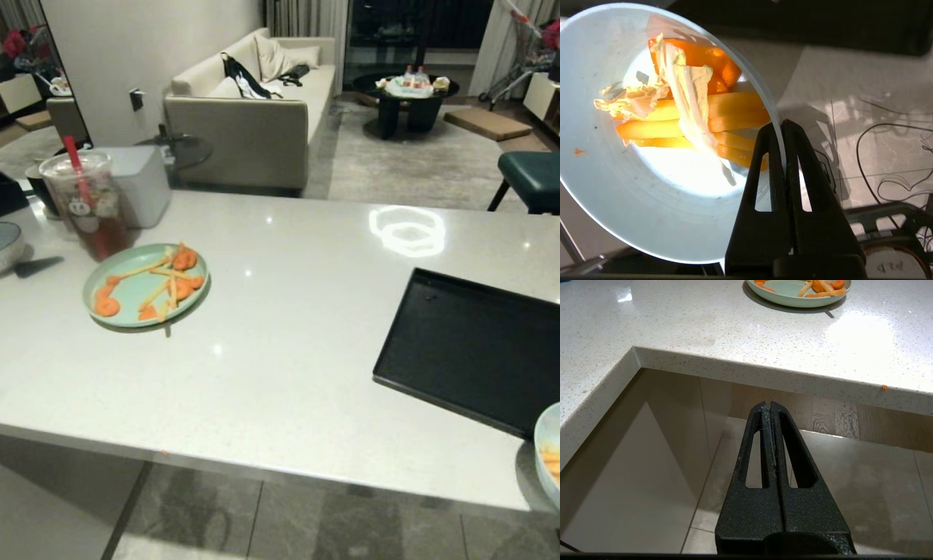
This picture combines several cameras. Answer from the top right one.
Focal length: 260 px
Tell me the distance between the spot at (836, 162) and the spot at (896, 174). Use cm. Reply in plain English.
=> That's roughly 25.7 cm.
what depth is the spot at (561, 211) at
Use cm. Reply in plain English.
=> It's 91.3 cm away.
Could you work out the distance between the spot at (858, 119) and the spot at (876, 131), in cm? Reply in plain English.
=> About 8.8 cm apart.
I want to know how far the spot at (856, 182) is from the spot at (561, 211). Use cm. Reply in plain English.
=> roughly 113.8 cm
please estimate depth for the spot at (856, 182)
Use cm. Reply in plain English.
=> Approximately 111.1 cm.
For this image, is the spot at (900, 76) less than 50 cm away from the camera? True or false?
=> false
